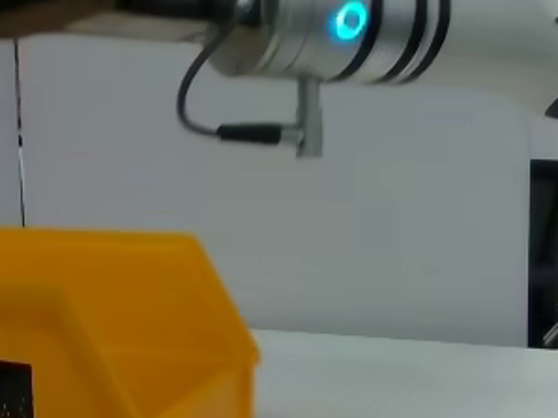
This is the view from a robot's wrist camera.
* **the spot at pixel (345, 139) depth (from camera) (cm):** 86
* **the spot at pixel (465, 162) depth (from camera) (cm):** 84
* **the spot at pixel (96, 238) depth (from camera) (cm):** 58
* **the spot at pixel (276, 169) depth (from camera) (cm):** 88
